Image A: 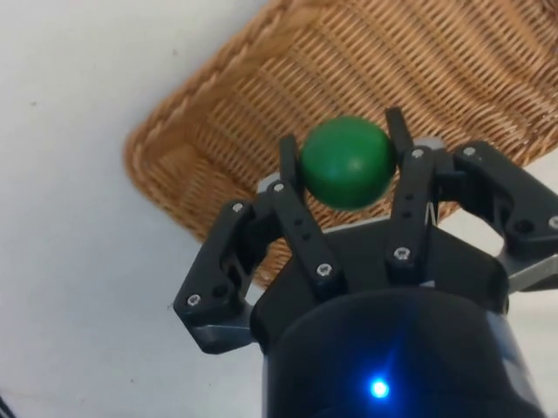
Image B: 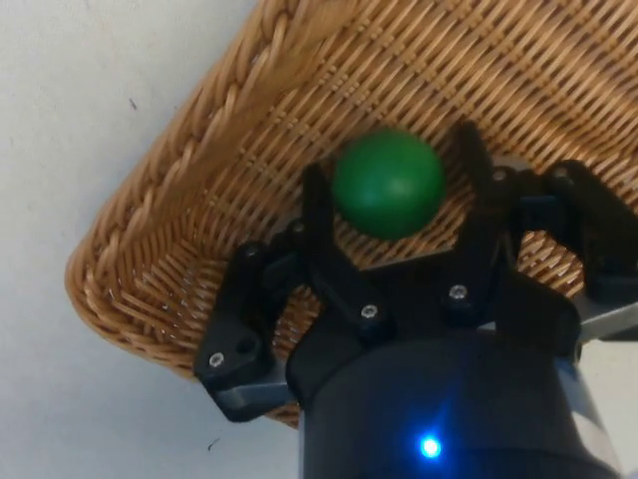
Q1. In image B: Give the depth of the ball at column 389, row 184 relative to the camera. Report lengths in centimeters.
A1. 21.5 cm

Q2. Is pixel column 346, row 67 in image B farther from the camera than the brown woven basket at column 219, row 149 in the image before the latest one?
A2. no

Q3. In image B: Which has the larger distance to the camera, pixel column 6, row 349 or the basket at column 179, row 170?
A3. pixel column 6, row 349

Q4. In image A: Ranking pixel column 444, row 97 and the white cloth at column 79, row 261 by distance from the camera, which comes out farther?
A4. the white cloth at column 79, row 261

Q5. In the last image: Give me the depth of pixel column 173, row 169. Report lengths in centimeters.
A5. 20.7 cm

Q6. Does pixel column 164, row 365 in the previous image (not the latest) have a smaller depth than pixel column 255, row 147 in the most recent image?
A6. no

